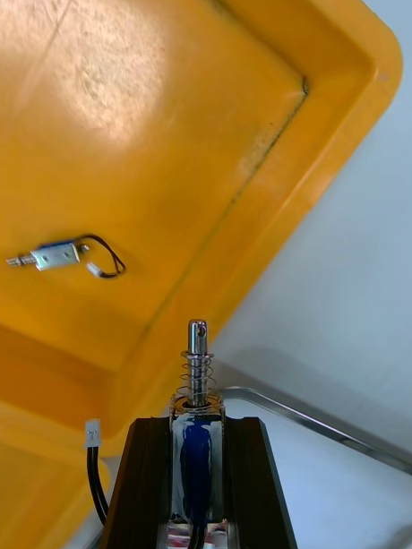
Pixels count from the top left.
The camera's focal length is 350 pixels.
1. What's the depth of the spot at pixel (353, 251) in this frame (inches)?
11.4 inches
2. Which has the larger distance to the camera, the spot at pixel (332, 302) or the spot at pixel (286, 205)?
the spot at pixel (332, 302)
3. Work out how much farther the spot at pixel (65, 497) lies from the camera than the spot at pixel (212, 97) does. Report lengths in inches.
2.0 inches
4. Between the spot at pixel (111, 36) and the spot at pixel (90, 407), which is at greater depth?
the spot at pixel (90, 407)
